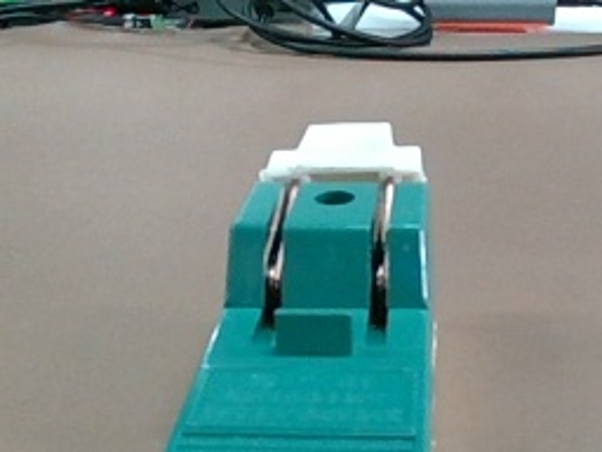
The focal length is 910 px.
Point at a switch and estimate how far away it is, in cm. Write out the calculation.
Position in the image: (290, 429)
Endpoints: (181, 412), (430, 415)
Size in the image = √((430 − 181)² + (415 − 412)²) = 249 px
Physical size ≈ 4.3 cm
Distance = focal length × physical size ÷ size in the image = 910 × 4.3 ÷ 249 = 15.7 cm
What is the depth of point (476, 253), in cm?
29.4
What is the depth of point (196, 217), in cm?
32.6
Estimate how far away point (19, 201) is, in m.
0.345
